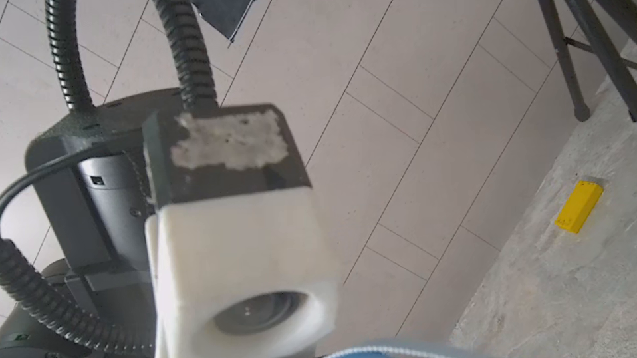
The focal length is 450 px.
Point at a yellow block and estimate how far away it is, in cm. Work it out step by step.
Location: (584, 198)
Endpoints: (565, 229), (592, 182)
Size in the image = sqrt((592 - 565)^2 + (229 - 182)^2) = 54 px
Physical size ≈ 6.5 cm
Distance from the camera = focal length * physical size / size in the image = 450 * 6.5 / 54 = 54.2 cm
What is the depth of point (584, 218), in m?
0.567
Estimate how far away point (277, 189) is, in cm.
9.6
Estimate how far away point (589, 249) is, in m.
0.544
